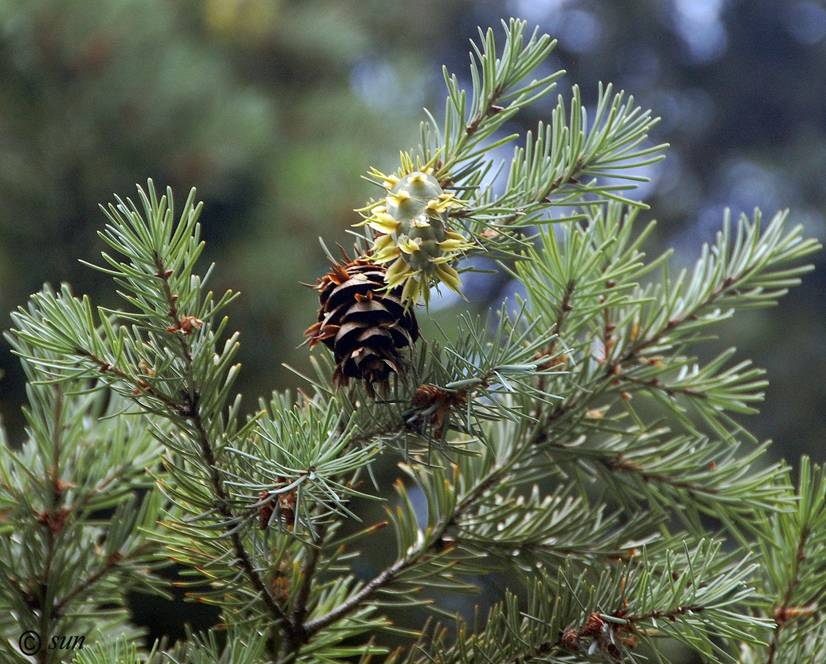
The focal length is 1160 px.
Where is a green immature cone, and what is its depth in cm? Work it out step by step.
Position in the image: (416, 235)
Edges: (406, 174), (428, 300)
Size in pixels = √((428 − 406)² + (300 − 174)²) = 128 px
Actual size ≈ 5.1 cm
Distance from the camera = focal length × actual size / size in pixels = 1160 × 5.1 / 128 = 46.2 cm
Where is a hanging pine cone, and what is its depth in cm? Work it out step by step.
Position in the image: (361, 324)
Edges: (348, 262), (373, 395)
Size in pixels = √((373 − 348)² + (395 − 262)²) = 135 px
Actual size ≈ 5.5 cm
Distance from the camera = focal length × actual size / size in pixels = 1160 × 5.5 / 135 = 47.3 cm
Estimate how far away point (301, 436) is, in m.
0.455
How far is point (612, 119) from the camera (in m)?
0.495
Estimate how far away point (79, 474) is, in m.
0.593
